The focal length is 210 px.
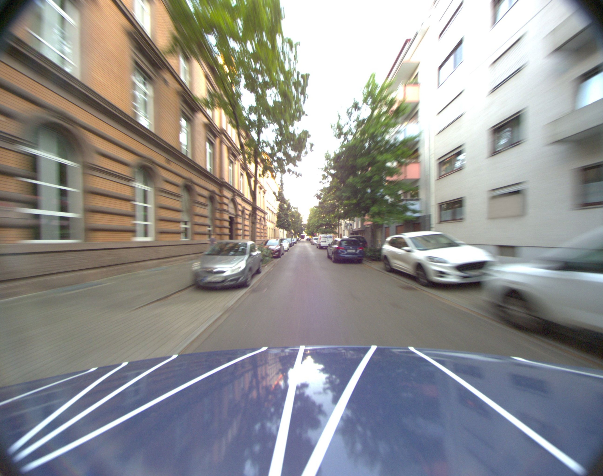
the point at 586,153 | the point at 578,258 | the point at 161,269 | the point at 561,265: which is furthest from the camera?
the point at 161,269

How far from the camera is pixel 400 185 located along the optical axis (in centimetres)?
1292

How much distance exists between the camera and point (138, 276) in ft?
26.2

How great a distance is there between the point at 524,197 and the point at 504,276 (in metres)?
7.10

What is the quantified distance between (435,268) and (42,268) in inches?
405

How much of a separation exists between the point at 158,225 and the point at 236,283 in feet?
20.6

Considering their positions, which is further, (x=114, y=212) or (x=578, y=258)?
(x=114, y=212)

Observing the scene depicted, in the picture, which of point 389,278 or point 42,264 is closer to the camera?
point 42,264

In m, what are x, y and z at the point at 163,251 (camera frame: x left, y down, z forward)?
(6.52, 0.51, 9.92)

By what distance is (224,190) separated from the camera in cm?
1709

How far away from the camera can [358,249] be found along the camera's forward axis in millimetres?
11888

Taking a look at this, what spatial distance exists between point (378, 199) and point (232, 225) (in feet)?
44.9

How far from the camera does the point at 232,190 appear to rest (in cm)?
1867

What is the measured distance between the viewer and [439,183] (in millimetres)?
12905

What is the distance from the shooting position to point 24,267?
4974mm

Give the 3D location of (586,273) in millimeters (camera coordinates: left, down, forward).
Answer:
(-3773, 441, 2816)

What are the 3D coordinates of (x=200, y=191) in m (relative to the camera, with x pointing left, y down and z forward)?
(6.58, -3.17, 13.69)

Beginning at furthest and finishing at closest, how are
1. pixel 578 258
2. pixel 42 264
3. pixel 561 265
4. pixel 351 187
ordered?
pixel 351 187 → pixel 42 264 → pixel 561 265 → pixel 578 258

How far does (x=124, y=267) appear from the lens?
25.6ft

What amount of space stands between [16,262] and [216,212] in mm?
11547

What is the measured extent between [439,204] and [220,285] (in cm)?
1340

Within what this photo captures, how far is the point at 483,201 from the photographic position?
978cm

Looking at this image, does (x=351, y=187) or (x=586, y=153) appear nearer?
(x=586, y=153)
